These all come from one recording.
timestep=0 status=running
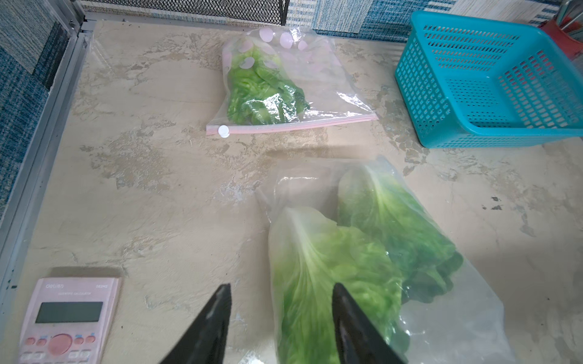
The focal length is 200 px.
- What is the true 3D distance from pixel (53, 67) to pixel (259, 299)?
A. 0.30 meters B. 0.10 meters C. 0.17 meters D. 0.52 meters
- D.
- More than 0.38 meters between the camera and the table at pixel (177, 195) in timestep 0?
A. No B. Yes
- A.
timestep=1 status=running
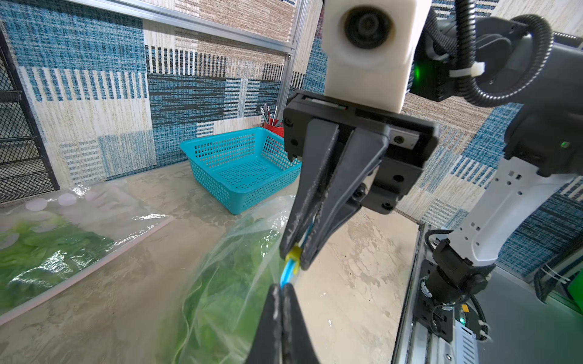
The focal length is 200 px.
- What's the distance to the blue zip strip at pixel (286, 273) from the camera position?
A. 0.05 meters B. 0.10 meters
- B.
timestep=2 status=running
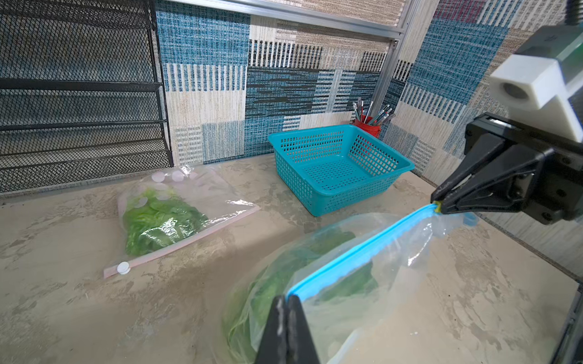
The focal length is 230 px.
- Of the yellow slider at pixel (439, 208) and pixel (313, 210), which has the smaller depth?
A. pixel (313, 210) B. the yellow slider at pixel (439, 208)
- B.
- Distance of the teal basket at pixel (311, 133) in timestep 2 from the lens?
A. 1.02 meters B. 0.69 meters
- B.
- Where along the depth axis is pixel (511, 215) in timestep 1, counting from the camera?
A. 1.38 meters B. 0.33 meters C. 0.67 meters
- B.
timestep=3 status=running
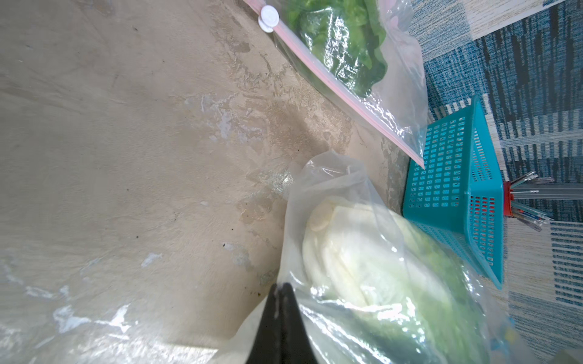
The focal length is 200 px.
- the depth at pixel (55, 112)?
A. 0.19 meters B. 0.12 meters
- B.
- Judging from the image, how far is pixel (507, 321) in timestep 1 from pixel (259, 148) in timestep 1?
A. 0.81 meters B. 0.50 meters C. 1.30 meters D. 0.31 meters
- A.
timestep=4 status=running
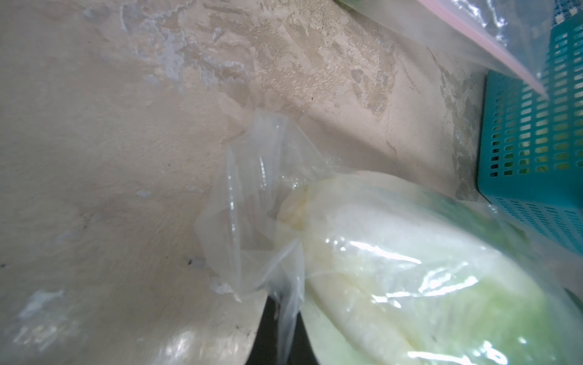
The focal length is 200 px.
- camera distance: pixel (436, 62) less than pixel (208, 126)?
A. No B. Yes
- A.
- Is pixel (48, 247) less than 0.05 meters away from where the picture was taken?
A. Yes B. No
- B.
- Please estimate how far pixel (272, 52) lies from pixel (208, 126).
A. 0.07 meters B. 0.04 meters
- A.
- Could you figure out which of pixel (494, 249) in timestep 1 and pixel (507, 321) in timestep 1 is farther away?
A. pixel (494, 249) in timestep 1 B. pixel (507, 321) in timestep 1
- B.
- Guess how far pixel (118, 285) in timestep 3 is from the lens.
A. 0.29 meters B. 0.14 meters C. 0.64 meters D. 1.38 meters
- B.
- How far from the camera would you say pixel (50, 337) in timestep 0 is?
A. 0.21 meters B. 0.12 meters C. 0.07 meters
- A.
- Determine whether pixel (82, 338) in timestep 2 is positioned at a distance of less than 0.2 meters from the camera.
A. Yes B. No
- B.
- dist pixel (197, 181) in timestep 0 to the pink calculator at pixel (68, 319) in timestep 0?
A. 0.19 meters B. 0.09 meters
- A.
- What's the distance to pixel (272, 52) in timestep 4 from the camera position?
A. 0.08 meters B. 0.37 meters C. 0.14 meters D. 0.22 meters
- C.
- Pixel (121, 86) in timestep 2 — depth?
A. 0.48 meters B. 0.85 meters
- A.
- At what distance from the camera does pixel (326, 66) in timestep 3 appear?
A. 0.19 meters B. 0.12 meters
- A.
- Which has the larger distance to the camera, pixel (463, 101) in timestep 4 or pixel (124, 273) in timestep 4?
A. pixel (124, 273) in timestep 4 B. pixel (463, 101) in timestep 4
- B.
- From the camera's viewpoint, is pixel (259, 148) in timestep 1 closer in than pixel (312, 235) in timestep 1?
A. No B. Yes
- A.
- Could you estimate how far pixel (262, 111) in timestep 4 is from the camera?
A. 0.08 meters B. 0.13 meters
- B.
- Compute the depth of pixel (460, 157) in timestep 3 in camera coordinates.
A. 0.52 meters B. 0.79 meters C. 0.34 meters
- C.
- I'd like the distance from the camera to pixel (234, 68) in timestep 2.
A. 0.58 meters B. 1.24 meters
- A.
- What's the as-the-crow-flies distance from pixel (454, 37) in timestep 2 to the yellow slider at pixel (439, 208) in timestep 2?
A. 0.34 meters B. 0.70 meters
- B.
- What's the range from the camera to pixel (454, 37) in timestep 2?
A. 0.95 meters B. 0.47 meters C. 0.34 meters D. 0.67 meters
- D.
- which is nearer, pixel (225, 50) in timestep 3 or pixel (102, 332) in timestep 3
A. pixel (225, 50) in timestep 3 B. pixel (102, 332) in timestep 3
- B.
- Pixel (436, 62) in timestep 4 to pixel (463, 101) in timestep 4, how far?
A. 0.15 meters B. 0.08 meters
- B.
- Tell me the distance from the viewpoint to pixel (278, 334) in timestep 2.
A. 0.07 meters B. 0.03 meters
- A.
